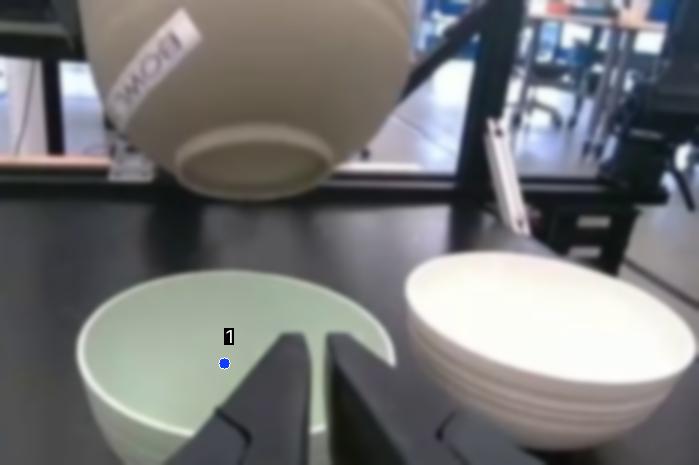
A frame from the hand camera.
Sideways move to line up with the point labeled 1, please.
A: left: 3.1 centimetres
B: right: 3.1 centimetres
A
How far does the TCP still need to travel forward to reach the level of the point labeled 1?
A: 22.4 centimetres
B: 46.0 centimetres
A
